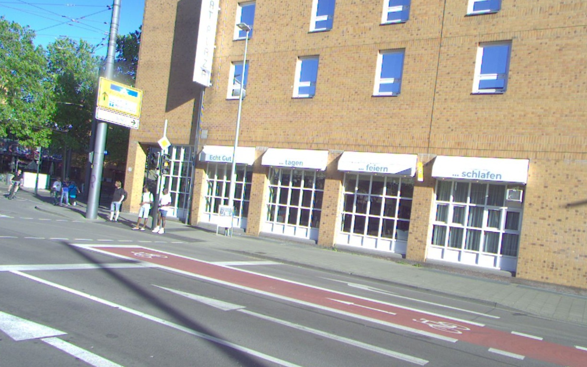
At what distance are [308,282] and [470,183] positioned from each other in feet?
27.1

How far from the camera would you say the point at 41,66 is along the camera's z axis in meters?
63.7

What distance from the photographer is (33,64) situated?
64228mm

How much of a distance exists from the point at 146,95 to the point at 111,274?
774 inches

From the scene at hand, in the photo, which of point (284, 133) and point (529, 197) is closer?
point (529, 197)

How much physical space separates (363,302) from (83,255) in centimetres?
639

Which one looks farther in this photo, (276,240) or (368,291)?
(276,240)

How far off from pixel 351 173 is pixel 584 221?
8.50 m

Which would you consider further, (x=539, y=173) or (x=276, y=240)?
(x=276, y=240)

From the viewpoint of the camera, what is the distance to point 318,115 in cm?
2012

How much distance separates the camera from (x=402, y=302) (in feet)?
32.5

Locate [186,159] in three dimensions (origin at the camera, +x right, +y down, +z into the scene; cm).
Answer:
(-552, -119, 2474)

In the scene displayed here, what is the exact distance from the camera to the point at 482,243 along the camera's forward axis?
52.5 feet

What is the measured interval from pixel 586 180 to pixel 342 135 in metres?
8.94

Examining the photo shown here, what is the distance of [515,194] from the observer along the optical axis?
1523 cm

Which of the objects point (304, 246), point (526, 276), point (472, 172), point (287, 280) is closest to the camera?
point (287, 280)

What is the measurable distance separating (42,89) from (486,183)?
61.0m

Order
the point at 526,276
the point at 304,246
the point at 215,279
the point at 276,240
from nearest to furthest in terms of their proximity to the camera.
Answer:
the point at 215,279 < the point at 526,276 < the point at 304,246 < the point at 276,240

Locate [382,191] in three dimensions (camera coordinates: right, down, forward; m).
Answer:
(3.80, 0.33, 19.99)

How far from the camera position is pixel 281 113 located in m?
21.2

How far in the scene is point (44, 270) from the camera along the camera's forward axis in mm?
8247

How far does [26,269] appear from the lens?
8144mm

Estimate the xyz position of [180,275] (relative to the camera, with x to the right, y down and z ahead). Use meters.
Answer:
(-2.31, 1.81, 9.59)
